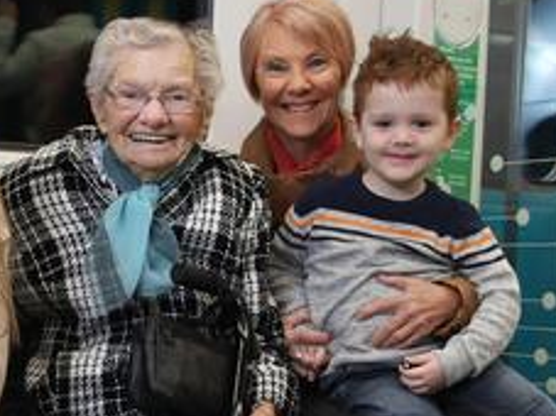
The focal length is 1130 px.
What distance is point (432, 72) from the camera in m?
2.32

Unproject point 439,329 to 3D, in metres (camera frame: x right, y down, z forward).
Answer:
(0.32, 0.24, 2.35)

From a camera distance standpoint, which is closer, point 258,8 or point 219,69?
point 219,69

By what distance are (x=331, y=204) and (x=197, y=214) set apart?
0.32 metres

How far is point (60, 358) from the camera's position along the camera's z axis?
211 cm

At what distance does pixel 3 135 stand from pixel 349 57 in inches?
32.3

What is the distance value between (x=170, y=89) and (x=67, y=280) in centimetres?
41

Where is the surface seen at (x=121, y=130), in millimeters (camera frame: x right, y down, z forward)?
(-297, -148, 2154)

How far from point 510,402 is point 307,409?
0.40 metres

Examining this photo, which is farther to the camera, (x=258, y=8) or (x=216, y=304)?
(x=258, y=8)

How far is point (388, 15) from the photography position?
3308 mm

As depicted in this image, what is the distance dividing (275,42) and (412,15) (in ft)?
2.53

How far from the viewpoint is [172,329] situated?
207 cm

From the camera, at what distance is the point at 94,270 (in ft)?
6.87

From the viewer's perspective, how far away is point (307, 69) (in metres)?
2.57

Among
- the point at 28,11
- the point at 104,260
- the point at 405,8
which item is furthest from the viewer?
the point at 405,8

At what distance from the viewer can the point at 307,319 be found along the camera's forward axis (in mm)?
2393

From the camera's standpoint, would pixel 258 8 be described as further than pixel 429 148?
Yes

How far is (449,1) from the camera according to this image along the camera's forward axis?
329 cm

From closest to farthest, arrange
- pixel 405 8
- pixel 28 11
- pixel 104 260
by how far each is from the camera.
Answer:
1. pixel 104 260
2. pixel 28 11
3. pixel 405 8

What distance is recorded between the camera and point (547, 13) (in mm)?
3971

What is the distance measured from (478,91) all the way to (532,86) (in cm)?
67

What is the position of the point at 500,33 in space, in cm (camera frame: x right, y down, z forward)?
(61, -49, 342)
